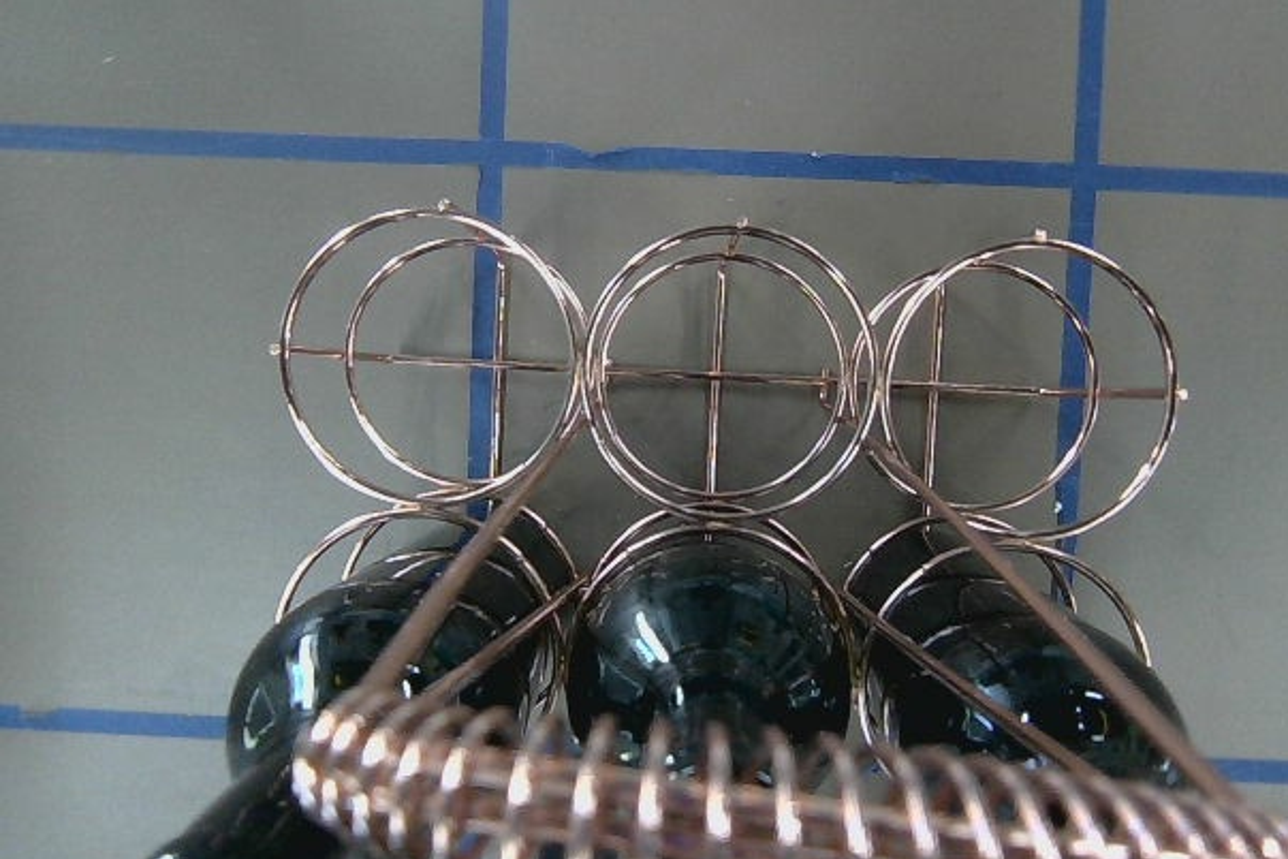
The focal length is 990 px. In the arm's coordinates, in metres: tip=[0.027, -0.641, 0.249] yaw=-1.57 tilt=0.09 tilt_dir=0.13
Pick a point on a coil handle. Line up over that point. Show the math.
Coil handle: pixel (814, 825)
Spot straight below the gripper: (763, 804)
Offset right in the picture ≈ 0.003 m
Offset up in the picture ≈ 0.014 m, after correcting for the viewing angle (in raw pixels, the point is below the landing spot)
Picture right, in the arm's axes = (cos(yaw), sin(yaw)) = (cos(-1.57), sin(-1.57)) = (0.001, -1.000)
Picture up, in the arm's axes = (-sin(yaw), cos(yaw)) = (1.000, 0.001)
Move = offset right * picture right + offset up * picture up = 0.003 * (0.001, -1.000) + 0.014 * (1.000, 0.001) = (0.014, -0.003) m
Target = tip + move = (0.027, -0.641) + (0.014, -0.003) = (0.041, -0.644) m
Length of the move = sqrt(0.014^2 + (-0.003)^2) = 0.014 m
Lined up already (within 0.02 m)? 0.014 < 0.02, so yes
